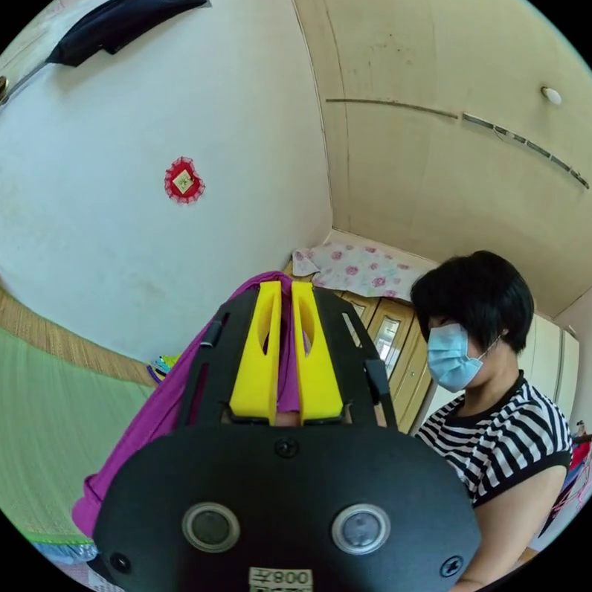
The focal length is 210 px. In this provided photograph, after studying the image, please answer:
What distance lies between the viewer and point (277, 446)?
4.9 cm

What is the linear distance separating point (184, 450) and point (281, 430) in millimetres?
29

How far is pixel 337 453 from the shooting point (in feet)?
0.154

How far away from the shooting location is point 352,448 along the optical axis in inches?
1.89

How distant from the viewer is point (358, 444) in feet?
0.160

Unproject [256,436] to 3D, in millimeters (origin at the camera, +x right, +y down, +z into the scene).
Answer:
(-11, 39, 50)

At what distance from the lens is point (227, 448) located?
0.047 metres

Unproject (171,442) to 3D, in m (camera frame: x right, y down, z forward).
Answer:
(-0.035, 0.043, 0.045)

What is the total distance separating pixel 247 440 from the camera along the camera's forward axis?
0.049 m

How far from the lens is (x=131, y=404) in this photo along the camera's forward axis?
0.598 metres

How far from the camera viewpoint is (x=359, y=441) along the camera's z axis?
0.163 ft

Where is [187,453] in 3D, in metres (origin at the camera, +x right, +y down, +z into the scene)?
(-0.030, 0.044, 0.044)

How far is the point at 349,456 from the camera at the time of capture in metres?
0.046

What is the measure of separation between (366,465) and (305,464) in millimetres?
17
